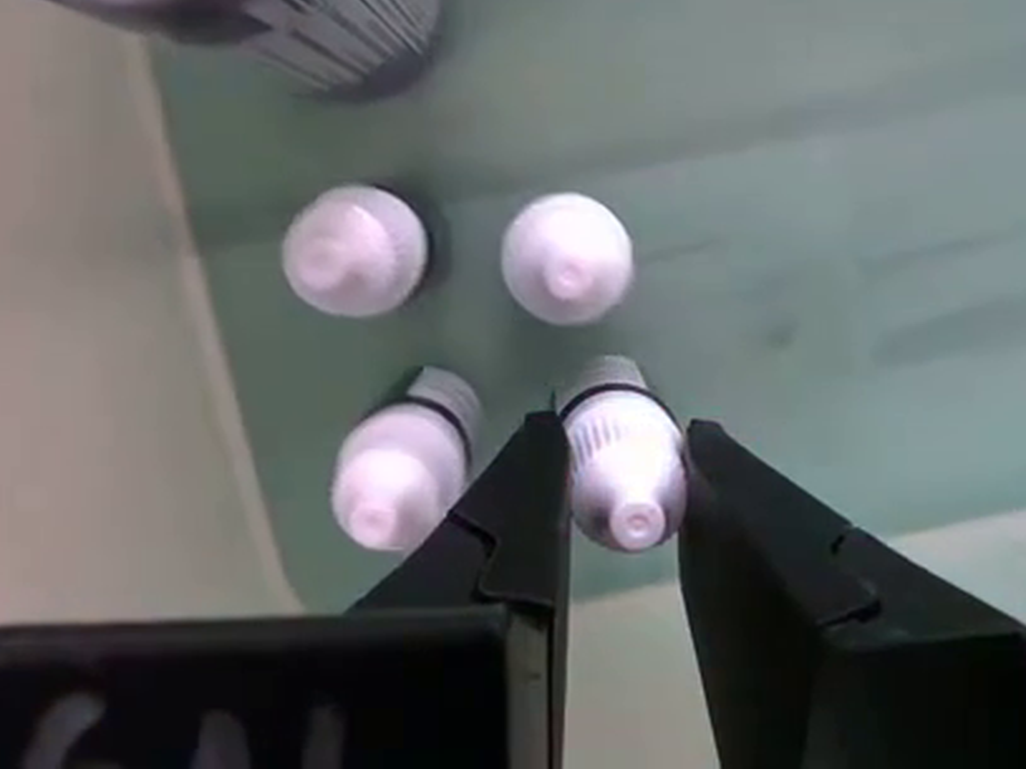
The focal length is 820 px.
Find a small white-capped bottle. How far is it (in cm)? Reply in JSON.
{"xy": [568, 243], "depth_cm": 11.0}
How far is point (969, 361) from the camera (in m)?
0.150
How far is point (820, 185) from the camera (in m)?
0.145
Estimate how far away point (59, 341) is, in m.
0.146
